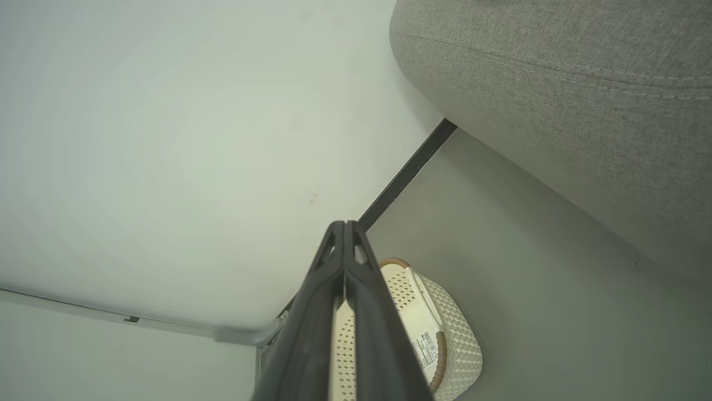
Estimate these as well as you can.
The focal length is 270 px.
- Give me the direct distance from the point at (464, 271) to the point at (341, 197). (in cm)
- 36.2 cm.
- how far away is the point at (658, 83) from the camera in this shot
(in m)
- 0.126 m.
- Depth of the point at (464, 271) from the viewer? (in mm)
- 544 mm.
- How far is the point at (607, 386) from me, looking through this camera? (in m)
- 0.329 m.
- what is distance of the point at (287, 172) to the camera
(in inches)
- 26.1 in.
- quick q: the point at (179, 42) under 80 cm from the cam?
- Yes.
